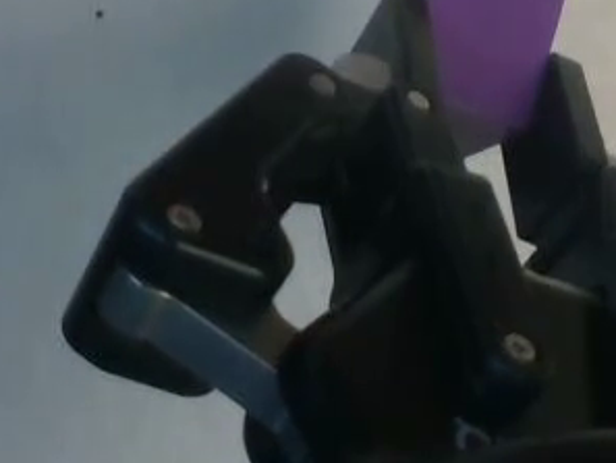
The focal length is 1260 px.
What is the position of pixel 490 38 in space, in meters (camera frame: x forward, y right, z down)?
(0.228, 0.033, -0.034)

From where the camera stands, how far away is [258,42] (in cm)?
33.9

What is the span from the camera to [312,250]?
0.397 m

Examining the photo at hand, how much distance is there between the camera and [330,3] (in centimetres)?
33.2

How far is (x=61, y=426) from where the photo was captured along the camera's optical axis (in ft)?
1.363

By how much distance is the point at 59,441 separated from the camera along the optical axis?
1.377ft

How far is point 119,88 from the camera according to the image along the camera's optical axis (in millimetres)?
346

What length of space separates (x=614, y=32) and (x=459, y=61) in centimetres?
12.8

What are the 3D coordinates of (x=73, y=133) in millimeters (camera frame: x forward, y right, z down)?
(353, -66, -27)

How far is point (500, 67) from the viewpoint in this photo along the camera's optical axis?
0.226 meters

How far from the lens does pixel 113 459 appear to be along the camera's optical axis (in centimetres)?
42.5

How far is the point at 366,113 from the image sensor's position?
188 millimetres

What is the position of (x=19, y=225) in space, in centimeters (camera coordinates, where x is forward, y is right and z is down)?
(37.1, -8.5, -0.2)
